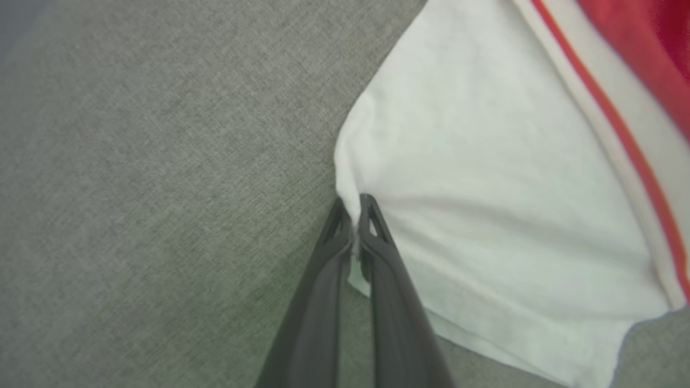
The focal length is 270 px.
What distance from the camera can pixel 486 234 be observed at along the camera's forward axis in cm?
10.7

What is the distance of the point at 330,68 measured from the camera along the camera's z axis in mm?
92

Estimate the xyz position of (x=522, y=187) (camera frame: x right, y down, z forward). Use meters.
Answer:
(0.073, 0.001, 0.106)

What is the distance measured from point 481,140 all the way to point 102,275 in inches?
6.25

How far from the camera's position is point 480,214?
0.107 m

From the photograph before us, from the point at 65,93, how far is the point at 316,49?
0.335ft

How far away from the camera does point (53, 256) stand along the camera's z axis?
0.098m

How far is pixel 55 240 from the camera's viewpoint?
0.098 metres

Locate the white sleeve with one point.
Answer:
[485, 216]

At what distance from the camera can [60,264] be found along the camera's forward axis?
0.097 meters

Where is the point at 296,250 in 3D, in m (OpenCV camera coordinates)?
(-0.017, 0.023, 0.093)

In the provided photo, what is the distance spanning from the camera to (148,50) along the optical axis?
0.096m

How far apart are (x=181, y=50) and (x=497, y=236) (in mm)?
143

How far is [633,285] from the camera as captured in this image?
10.0cm

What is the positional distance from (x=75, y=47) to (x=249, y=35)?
0.244 feet
